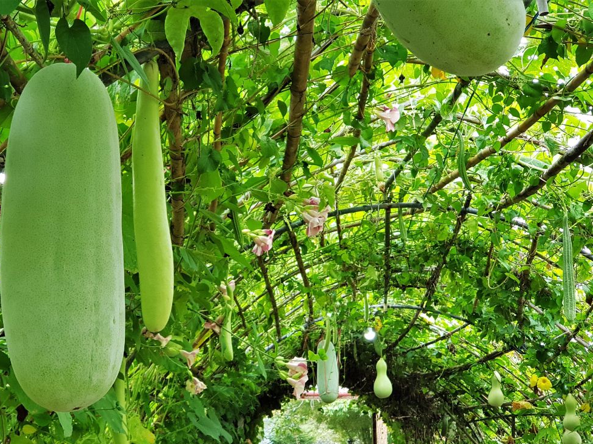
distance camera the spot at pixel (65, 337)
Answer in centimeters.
Relative to the camera, the spot at pixel (65, 337) sits at a depth of 147.4 centimeters.
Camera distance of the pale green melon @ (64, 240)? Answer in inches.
From where the picture was taken, the pale green melon @ (64, 240) is about 59.5 inches away.
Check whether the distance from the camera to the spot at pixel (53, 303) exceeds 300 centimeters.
No
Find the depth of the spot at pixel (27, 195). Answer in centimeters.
The range from the camera to the spot at pixel (27, 195) is 153.2 centimeters.
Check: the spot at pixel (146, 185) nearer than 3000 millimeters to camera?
Yes
